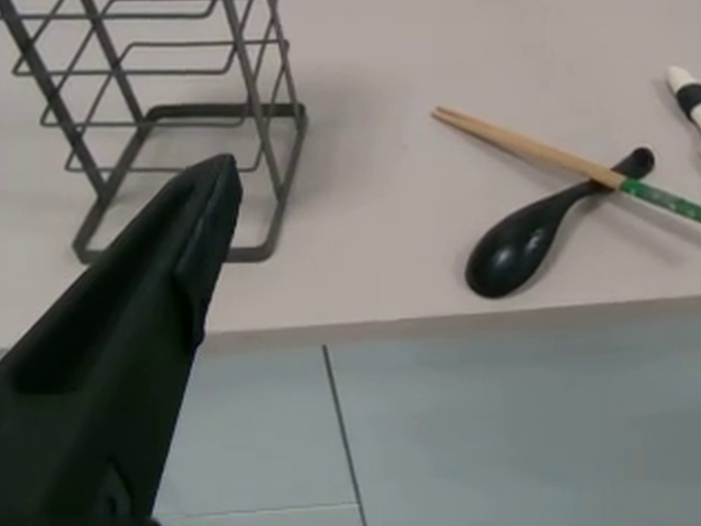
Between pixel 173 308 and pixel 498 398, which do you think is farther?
pixel 498 398

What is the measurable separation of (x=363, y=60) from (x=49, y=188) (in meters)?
0.251

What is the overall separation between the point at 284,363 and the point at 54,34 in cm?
41.3

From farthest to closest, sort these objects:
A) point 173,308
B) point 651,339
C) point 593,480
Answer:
1. point 593,480
2. point 651,339
3. point 173,308

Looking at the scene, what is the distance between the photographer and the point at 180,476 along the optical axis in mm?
545

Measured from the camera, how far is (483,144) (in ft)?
1.623

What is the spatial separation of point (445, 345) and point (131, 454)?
34.0 cm

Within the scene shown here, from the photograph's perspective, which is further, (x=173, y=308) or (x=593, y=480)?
(x=593, y=480)

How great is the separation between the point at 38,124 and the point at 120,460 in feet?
1.768

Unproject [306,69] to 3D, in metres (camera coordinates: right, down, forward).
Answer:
(-0.034, -0.158, 0.596)

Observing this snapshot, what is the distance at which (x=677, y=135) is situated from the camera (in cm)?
47.8

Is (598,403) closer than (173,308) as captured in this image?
No

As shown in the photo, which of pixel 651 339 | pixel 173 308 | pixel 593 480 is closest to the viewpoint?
pixel 173 308

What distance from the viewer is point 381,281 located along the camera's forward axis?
41.6 centimetres

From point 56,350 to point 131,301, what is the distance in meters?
0.011

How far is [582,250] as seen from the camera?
0.411m

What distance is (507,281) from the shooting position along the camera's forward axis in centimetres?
38.9

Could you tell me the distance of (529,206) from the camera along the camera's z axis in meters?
0.410

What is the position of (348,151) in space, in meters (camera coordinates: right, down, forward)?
(0.000, -0.078, 0.509)

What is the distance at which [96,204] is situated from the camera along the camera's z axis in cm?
48.2

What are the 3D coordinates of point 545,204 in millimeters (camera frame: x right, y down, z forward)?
(112, -34, 407)

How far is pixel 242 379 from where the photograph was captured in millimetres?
455

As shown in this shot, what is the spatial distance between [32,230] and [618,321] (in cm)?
36.3
